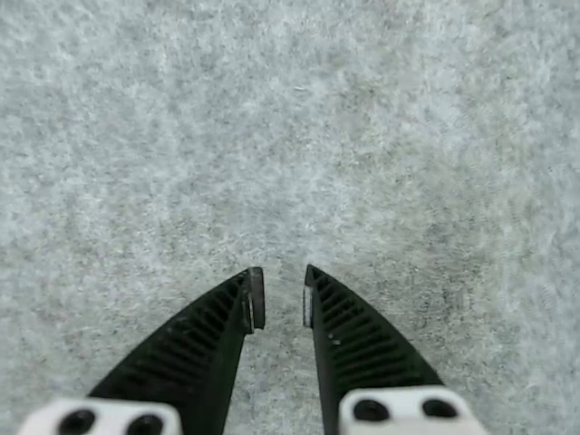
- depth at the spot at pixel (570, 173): 15.5 centimeters
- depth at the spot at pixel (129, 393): 8.0 centimeters
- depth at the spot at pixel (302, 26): 13.9 centimeters
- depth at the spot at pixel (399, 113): 14.6 centimeters
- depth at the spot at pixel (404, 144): 14.9 centimeters
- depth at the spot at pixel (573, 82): 14.8 centimeters
